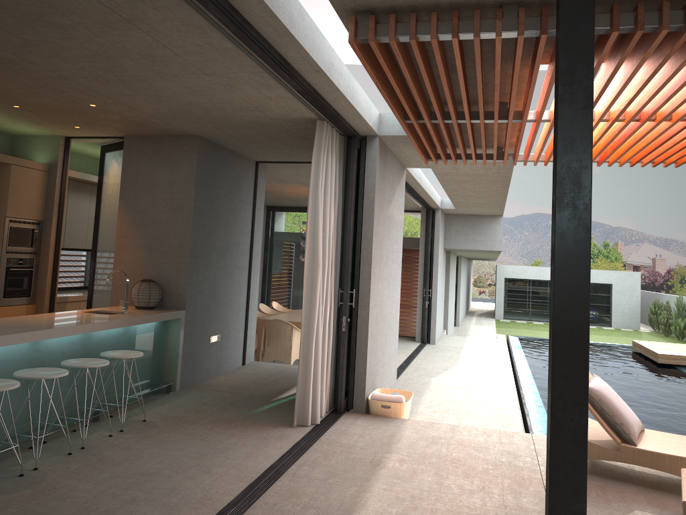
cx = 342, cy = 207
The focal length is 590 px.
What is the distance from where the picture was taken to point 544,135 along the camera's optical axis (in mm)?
5411

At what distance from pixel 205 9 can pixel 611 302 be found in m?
29.9

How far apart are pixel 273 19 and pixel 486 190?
7.73 metres

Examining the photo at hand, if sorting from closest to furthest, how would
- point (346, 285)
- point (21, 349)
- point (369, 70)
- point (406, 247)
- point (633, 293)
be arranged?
point (369, 70)
point (21, 349)
point (346, 285)
point (406, 247)
point (633, 293)

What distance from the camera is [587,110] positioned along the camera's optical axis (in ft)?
7.04

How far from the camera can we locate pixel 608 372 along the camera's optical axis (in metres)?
11.5

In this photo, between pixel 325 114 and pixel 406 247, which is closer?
pixel 325 114

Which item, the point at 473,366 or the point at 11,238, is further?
the point at 473,366

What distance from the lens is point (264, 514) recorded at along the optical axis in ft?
12.0

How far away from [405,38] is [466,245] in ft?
42.2

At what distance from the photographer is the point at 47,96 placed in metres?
5.54

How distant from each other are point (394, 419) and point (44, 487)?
3.33m

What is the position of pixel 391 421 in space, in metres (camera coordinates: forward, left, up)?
(5.98, -0.49, -2.16)

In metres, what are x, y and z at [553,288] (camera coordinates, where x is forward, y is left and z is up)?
(2.11, -0.75, -0.29)

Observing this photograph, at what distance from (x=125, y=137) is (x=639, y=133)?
5.65 meters

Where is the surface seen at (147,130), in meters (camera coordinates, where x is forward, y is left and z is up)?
(6.89, 2.28, 0.90)

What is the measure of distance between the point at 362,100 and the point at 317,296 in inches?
75.6

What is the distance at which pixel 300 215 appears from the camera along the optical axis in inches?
634

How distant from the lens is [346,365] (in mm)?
6218

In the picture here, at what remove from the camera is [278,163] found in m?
8.85

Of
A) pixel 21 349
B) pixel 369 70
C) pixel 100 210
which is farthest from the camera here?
pixel 100 210

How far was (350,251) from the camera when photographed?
627cm

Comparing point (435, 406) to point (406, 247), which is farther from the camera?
point (406, 247)
